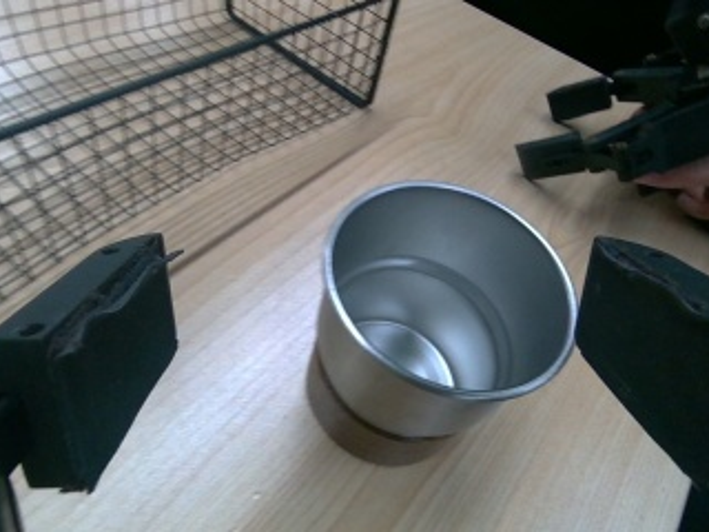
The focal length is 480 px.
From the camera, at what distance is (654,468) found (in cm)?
21.0

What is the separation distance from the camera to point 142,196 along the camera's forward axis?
24.8cm

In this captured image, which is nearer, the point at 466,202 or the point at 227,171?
the point at 466,202

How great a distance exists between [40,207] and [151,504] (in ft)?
0.502

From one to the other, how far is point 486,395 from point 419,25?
380 millimetres

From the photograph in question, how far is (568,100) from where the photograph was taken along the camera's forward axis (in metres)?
0.352

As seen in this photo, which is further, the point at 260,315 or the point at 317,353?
the point at 260,315

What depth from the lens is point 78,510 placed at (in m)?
0.161

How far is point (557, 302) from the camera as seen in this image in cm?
15.6

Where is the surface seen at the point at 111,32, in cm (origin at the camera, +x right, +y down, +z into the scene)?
(-16.8, -16.2, 32.7)

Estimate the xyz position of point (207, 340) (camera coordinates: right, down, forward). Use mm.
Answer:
(-64, 32, 208)

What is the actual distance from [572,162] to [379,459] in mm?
213

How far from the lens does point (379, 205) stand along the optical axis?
16.8cm

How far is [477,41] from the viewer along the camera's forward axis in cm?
42.1

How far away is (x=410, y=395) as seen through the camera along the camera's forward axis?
13.0 centimetres

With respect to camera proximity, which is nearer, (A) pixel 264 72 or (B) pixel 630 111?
(A) pixel 264 72

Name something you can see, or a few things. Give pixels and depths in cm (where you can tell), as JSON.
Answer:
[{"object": "wire basket", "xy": [98, 100]}, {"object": "tabletop", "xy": [242, 442], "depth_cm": 18.5}]

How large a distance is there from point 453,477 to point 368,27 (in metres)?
0.335
